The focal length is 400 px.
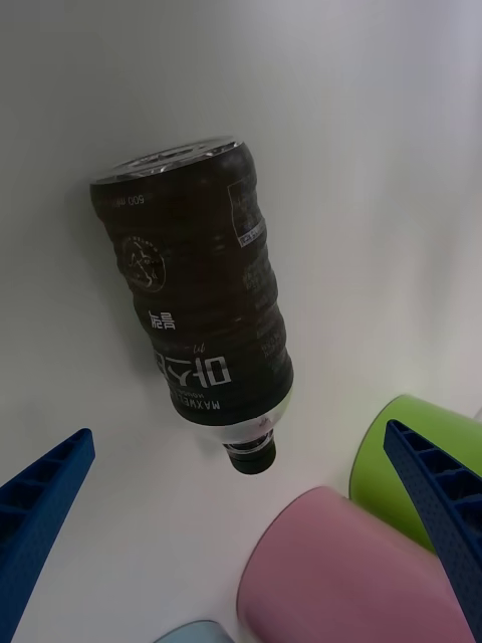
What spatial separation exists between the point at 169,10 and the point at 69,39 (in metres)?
0.05

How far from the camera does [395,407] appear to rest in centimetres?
42.9

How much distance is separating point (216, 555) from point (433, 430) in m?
0.24

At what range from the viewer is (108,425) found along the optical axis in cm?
21.7

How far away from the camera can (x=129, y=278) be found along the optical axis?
0.543 ft

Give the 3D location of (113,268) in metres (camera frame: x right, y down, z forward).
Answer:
(-0.061, -0.028, 0.196)

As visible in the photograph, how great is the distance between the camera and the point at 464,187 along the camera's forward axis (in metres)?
0.42

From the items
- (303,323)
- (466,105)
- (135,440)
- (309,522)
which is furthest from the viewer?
(466,105)

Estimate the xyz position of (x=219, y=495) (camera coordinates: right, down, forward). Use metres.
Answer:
(-0.013, 0.128, 0.293)

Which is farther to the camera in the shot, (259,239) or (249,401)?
(249,401)

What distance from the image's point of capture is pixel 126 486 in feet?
0.77

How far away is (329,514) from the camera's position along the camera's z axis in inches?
13.56

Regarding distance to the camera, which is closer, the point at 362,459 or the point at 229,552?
the point at 229,552

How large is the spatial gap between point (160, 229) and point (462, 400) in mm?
621

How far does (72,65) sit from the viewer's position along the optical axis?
162 mm

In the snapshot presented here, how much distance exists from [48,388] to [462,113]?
17.03 inches

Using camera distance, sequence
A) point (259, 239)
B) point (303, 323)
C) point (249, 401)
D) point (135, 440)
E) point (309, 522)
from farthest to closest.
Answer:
point (309, 522) > point (303, 323) > point (135, 440) > point (249, 401) > point (259, 239)

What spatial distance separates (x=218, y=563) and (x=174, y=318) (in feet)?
0.81

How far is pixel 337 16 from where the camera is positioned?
0.810ft

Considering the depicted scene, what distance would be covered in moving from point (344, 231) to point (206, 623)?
33.3 cm

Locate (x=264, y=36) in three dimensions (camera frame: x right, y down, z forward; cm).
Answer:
(1.5, -16.0, 21.6)

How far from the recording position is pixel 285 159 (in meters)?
0.25

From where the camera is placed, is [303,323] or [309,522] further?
[309,522]
